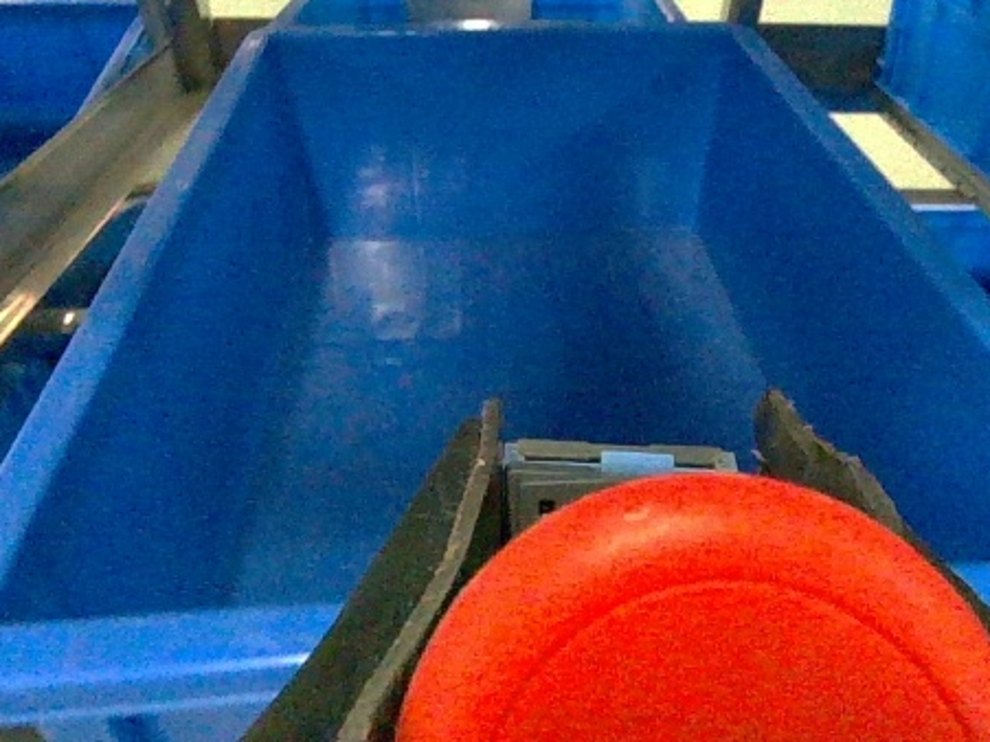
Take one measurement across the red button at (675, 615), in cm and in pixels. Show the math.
True span ≈ 3.7 cm
Opposite edges: (444, 615), (977, 615)
Apparent span = 977 − 444 = 533 px
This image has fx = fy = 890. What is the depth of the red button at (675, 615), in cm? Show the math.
Distance = focal length × true span ÷ apparent span = 890 × 3.7 ÷ 533 = 6.2 cm
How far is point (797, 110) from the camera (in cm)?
52.0
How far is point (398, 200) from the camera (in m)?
0.696
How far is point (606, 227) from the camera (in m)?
0.715
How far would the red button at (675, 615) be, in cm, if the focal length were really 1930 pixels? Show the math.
Distance = focal length × true span ÷ apparent span = 1930 × 3.7 ÷ 533 = 13.4 cm
